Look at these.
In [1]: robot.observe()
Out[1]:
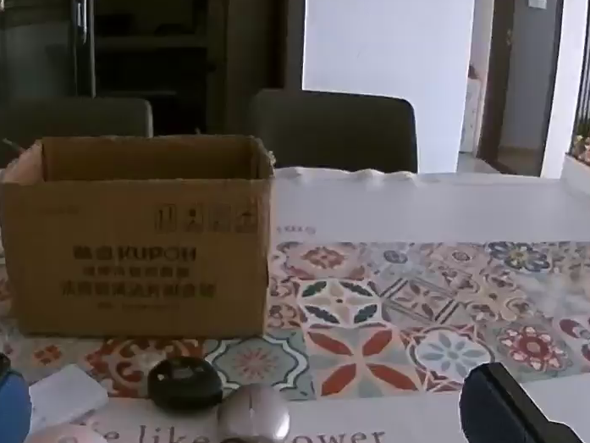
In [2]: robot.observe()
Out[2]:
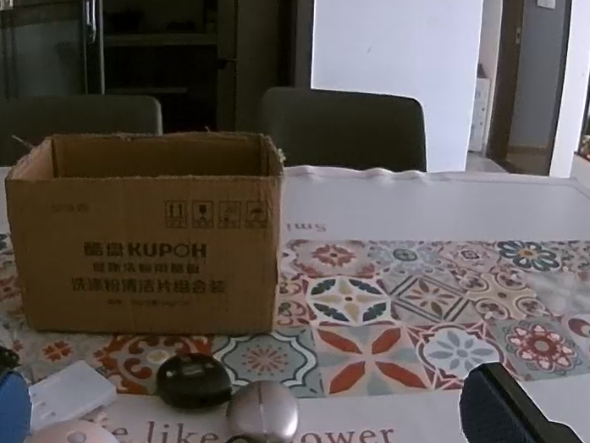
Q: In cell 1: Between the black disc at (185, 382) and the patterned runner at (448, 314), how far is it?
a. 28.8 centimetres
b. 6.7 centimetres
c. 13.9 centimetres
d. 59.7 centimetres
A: a
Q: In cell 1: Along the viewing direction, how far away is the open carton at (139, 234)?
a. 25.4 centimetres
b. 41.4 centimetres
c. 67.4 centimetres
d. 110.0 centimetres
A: b
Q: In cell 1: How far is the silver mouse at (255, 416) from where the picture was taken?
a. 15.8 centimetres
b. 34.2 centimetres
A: b
